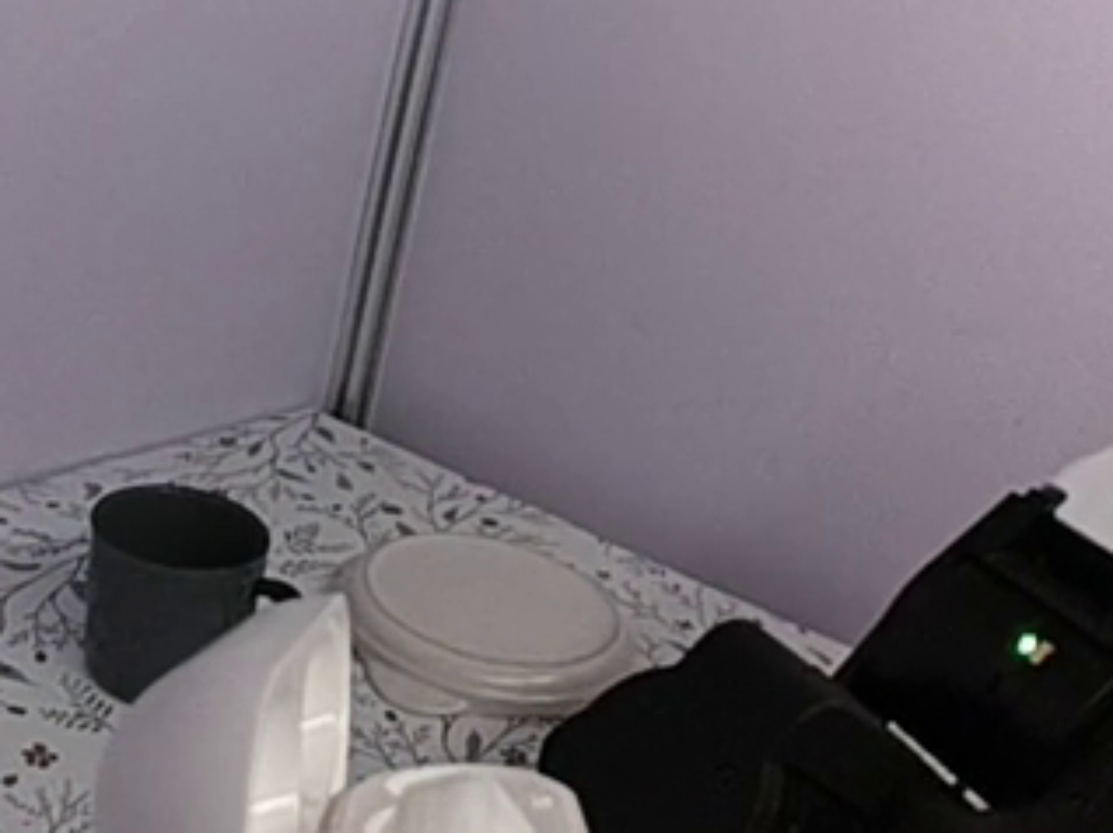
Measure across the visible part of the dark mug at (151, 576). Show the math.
True size ~ 10.1 cm
Opposite edges: (85, 619), (250, 514)
Size in the image = sqrt((250 - 85)**2 + (619 - 514)**2) = 196 px
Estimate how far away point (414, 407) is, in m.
1.041
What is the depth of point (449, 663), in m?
0.637
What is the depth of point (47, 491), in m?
0.763
